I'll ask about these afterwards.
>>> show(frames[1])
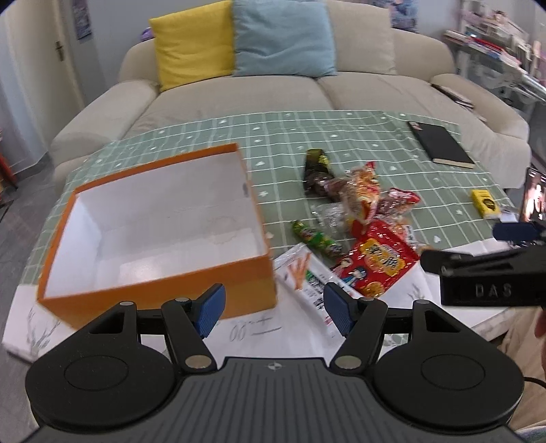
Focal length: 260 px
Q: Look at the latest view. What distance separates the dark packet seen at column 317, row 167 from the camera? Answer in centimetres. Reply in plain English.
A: The camera sees the dark packet seen at column 317, row 167 at a depth of 45.1 centimetres.
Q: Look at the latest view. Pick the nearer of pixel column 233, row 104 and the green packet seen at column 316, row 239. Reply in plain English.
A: Of the two, pixel column 233, row 104 and the green packet seen at column 316, row 239, the one nearest the camera is the green packet seen at column 316, row 239.
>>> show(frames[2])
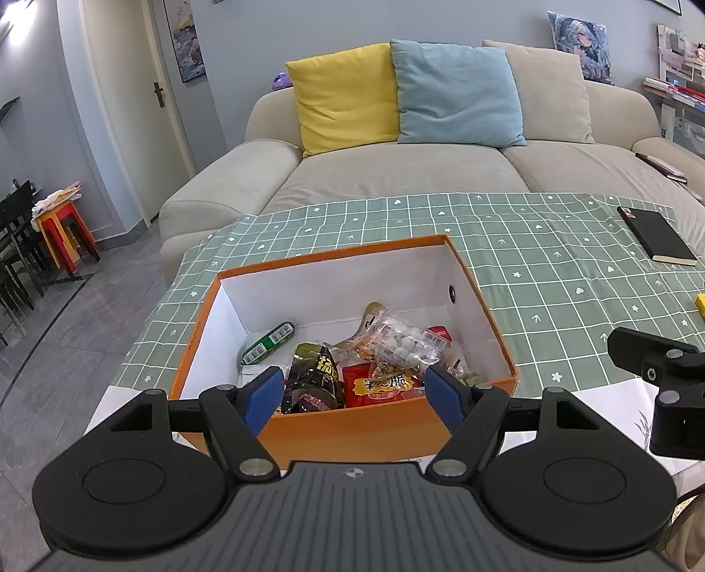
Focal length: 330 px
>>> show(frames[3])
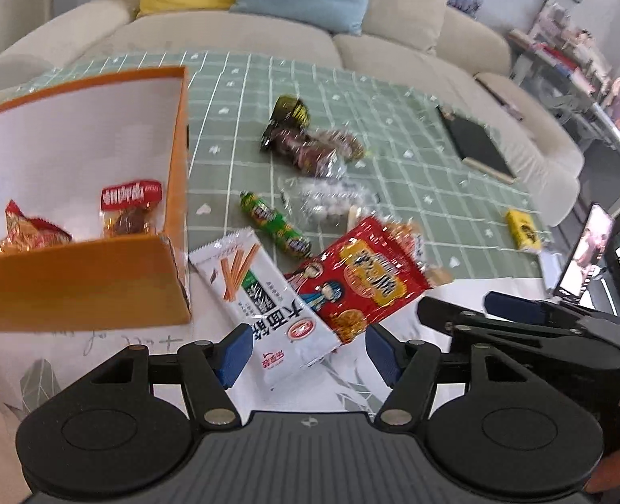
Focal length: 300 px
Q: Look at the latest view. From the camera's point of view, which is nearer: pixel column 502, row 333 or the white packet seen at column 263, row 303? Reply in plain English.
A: Of the two, pixel column 502, row 333 and the white packet seen at column 263, row 303, the one nearest the camera is pixel column 502, row 333.
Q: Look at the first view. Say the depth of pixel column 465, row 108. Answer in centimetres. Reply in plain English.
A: The depth of pixel column 465, row 108 is 79.6 centimetres.
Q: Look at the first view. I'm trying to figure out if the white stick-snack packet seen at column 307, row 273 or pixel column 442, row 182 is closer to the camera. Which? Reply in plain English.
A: Of pixel column 442, row 182 and the white stick-snack packet seen at column 307, row 273, the one nearer the lens is the white stick-snack packet seen at column 307, row 273.
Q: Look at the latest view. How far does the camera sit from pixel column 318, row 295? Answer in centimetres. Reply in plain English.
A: The photo places pixel column 318, row 295 at a depth of 23.9 centimetres.
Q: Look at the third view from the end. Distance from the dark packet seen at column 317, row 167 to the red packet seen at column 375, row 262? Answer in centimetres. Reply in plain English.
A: Measured point to point, the red packet seen at column 375, row 262 and the dark packet seen at column 317, row 167 are 21.5 centimetres apart.
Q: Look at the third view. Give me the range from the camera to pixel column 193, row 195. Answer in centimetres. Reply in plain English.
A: Measured from the camera, pixel column 193, row 195 is 29.3 centimetres away.
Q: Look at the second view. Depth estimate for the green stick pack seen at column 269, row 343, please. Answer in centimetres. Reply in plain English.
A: From where the picture was taken, the green stick pack seen at column 269, row 343 is about 41.6 centimetres away.
